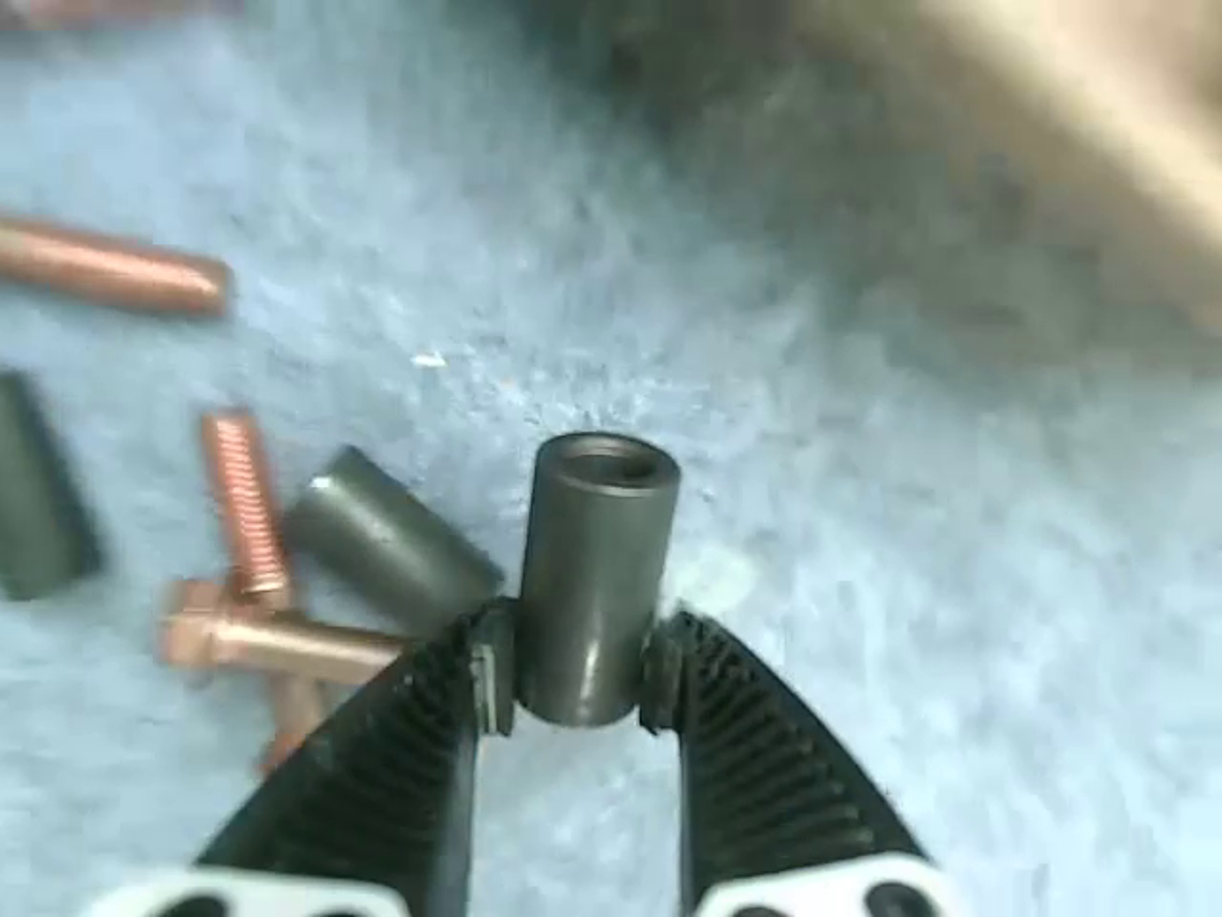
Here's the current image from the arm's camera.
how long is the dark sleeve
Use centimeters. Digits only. 3.9
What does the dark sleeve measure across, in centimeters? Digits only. 1.8
